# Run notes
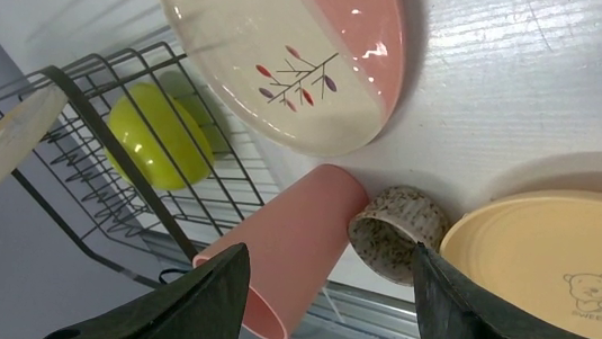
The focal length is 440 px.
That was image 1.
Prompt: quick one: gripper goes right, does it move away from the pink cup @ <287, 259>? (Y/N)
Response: Y

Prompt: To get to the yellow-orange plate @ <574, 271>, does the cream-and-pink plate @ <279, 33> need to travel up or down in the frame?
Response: down

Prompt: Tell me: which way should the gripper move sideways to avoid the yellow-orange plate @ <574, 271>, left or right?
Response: left

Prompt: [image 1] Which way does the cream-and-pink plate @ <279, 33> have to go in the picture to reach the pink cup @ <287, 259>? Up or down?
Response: down

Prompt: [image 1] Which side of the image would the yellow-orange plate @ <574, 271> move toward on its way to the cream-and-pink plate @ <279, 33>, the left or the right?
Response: left

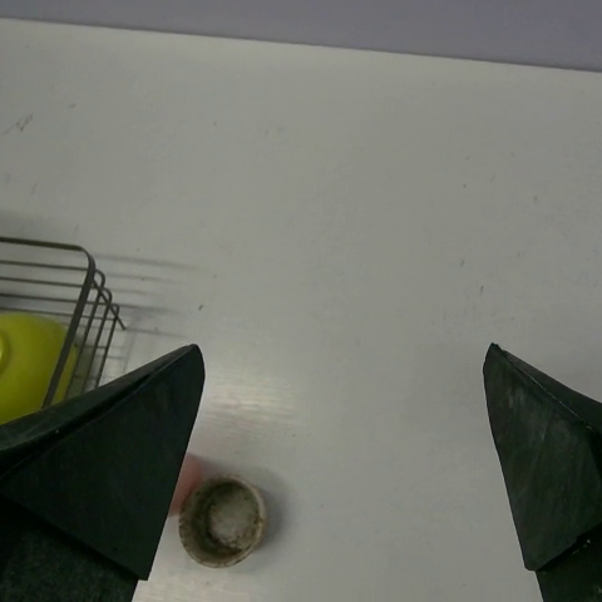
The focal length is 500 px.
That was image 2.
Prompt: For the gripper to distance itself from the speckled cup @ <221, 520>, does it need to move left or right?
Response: right

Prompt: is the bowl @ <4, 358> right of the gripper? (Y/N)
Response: N

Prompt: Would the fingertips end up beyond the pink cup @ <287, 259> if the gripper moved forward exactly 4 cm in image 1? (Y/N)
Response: N

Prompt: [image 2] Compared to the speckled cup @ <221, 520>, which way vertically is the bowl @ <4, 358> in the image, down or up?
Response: up

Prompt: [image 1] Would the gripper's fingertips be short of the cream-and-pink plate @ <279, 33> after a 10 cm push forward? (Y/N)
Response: Y

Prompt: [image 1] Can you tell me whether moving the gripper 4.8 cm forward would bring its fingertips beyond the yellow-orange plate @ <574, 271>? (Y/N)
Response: N

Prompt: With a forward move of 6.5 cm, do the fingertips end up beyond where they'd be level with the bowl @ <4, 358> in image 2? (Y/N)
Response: N

